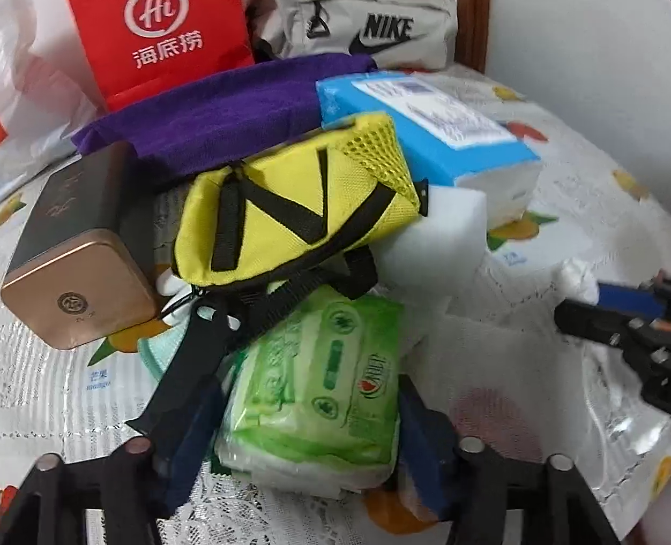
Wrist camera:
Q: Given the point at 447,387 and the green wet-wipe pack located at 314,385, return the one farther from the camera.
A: the point at 447,387
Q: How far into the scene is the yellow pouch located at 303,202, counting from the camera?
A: 125 mm
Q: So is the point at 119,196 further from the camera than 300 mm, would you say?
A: no
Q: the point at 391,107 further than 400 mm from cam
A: no
